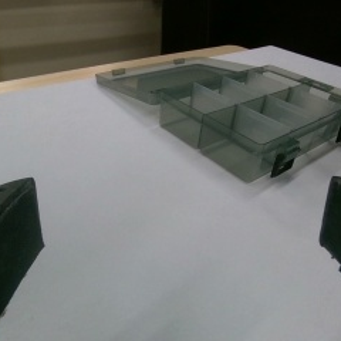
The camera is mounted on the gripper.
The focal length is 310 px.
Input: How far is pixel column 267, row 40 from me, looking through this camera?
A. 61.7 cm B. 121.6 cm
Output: B.
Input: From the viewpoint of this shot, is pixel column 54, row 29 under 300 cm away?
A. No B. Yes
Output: B.
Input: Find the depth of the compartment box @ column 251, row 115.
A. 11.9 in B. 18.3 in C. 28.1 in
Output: A.
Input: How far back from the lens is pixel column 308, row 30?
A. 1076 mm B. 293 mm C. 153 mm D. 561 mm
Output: A.
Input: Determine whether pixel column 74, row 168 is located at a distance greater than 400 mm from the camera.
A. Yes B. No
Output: B.
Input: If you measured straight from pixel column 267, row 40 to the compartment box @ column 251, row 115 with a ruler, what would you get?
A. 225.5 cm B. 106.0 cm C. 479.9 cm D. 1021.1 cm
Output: B.
